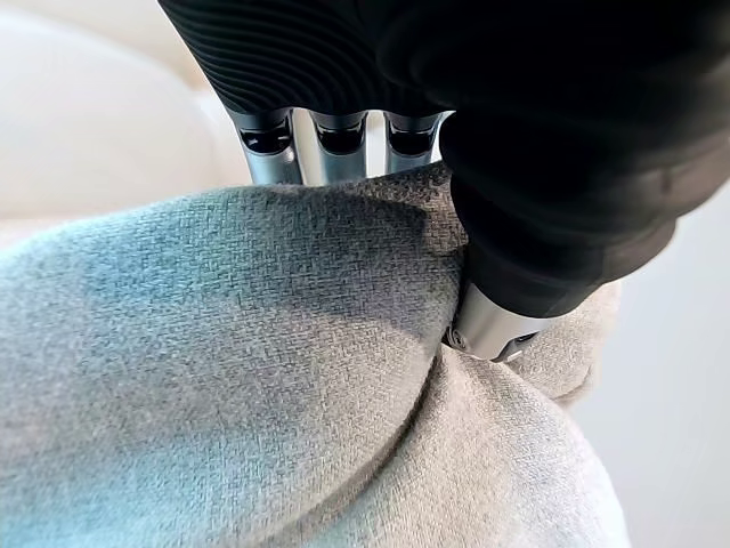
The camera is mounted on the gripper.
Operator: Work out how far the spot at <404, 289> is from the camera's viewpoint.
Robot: The camera is 72 millimeters from the spot at <404, 289>.
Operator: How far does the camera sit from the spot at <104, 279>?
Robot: Roughly 84 millimeters.
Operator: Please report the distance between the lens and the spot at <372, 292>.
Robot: Close to 71 millimeters.
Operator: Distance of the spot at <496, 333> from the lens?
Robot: Maybe 80 millimeters.
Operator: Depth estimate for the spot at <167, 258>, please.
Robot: It's about 79 millimeters away.
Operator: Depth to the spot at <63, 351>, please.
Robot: Close to 85 millimeters.
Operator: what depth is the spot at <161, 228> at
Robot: The depth is 79 millimeters.
